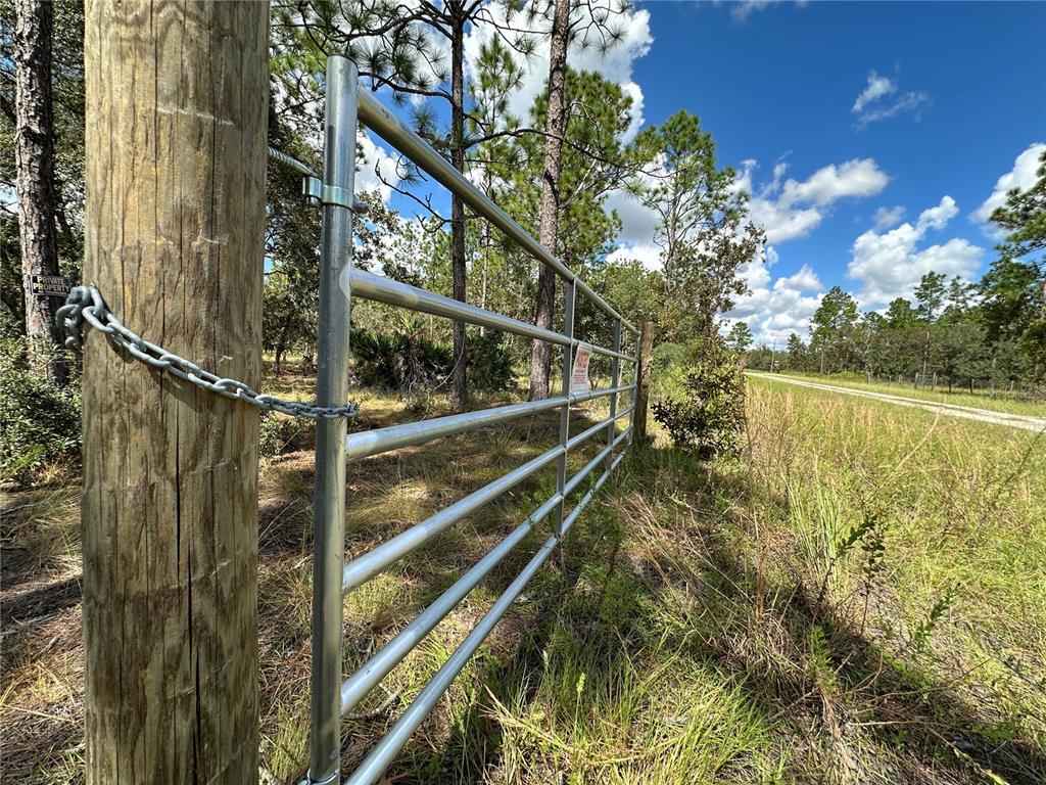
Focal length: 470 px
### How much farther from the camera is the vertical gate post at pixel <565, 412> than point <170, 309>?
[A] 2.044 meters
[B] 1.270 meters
B

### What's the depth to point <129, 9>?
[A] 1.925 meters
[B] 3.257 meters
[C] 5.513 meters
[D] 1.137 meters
D

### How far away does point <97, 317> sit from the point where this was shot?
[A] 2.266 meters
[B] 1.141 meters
B

